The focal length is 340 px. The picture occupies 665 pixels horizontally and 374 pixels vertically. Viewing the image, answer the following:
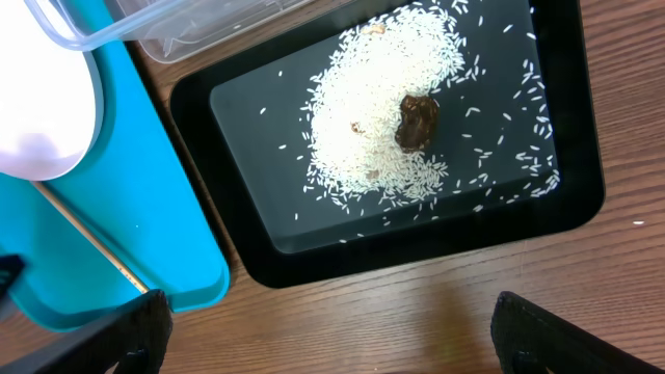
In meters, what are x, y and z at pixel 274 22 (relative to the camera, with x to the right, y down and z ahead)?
(-0.041, -0.123, 0.254)

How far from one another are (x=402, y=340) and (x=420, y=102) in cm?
23.0

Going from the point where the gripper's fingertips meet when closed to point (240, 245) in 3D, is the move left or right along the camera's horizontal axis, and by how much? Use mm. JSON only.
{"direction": "left", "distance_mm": 79}

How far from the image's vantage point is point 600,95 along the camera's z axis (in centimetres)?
23.0

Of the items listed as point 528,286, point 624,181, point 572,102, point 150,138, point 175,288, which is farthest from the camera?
point 175,288

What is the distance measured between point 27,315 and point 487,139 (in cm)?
55.1

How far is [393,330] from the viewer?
0.330 metres

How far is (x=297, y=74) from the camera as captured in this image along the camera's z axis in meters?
0.263

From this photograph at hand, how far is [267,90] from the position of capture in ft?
0.894

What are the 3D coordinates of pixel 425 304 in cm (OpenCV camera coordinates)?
(8.9, 11.1, 31.3)

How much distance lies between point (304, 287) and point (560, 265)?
0.225 meters

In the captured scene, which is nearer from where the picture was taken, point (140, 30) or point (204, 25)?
point (140, 30)

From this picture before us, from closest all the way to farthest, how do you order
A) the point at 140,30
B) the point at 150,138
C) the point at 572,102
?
the point at 140,30, the point at 572,102, the point at 150,138

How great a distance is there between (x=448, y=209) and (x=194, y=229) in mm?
241

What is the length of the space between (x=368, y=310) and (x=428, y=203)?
12.5 centimetres

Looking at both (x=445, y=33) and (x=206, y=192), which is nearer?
(x=445, y=33)

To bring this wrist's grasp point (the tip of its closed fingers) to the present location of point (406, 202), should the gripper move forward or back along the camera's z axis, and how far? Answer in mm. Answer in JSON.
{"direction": "forward", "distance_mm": 188}

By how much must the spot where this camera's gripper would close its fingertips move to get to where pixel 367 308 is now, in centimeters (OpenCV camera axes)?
(3.7, 8.4, 23.2)

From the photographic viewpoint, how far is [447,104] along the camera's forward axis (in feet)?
0.818

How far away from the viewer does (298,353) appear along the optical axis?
1.202 ft

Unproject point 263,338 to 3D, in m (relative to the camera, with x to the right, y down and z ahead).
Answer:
(-0.073, 0.168, 0.369)

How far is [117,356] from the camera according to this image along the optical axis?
0.073 meters

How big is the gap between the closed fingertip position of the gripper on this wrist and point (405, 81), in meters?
0.198

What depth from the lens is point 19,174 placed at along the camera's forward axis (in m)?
0.327

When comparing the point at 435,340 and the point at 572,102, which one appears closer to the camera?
the point at 572,102

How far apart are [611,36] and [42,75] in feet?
1.485

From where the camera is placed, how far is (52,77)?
0.989 feet
